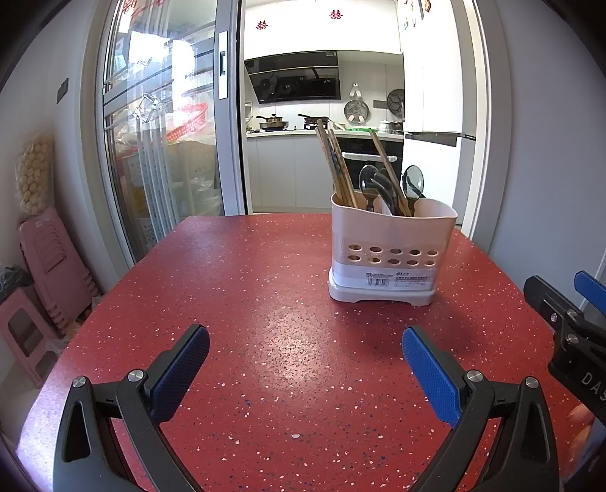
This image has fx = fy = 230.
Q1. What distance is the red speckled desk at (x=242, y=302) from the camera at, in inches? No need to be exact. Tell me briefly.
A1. Roughly 12 inches.

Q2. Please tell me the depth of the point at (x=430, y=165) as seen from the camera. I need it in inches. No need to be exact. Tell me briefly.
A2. 31 inches or so.

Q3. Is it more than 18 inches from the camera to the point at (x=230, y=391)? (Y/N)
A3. N

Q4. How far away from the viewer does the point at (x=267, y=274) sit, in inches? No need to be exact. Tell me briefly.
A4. Maybe 14 inches.

